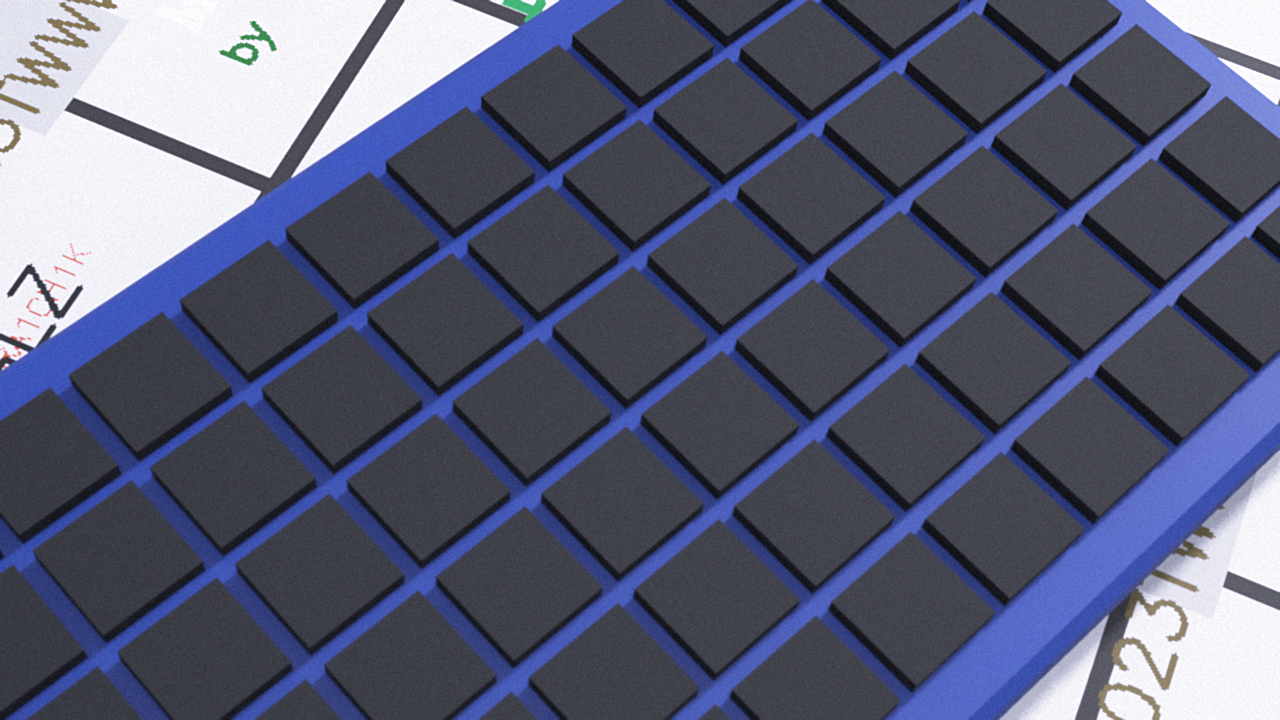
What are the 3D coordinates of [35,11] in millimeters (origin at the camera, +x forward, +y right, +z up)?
(328, -101, 58)

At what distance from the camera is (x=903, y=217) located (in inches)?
11.84

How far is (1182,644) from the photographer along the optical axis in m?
0.29

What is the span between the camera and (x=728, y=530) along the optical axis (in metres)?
0.27

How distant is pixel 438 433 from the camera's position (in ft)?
0.91

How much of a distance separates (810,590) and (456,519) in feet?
0.16

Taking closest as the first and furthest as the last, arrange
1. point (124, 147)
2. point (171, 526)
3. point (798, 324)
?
point (171, 526), point (798, 324), point (124, 147)

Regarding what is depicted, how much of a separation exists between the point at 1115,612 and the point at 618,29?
4.66 inches

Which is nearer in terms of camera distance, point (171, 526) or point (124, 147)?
point (171, 526)

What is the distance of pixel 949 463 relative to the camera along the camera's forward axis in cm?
28.0

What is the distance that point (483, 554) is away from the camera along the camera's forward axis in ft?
0.88

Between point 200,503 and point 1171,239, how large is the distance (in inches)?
5.91

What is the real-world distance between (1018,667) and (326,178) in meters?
0.12

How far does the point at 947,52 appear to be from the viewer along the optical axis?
1.040 feet

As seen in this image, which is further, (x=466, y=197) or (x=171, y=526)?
(x=466, y=197)

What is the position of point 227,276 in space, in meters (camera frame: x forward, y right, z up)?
(0.286, -0.060, 0.012)

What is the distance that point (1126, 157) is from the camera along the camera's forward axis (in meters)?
0.31

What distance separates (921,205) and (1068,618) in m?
0.07

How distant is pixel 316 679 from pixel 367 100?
106 millimetres

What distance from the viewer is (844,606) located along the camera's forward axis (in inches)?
10.56

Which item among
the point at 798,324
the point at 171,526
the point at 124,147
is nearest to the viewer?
the point at 171,526

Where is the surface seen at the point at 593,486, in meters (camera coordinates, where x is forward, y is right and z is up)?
(0.274, -0.006, -0.018)
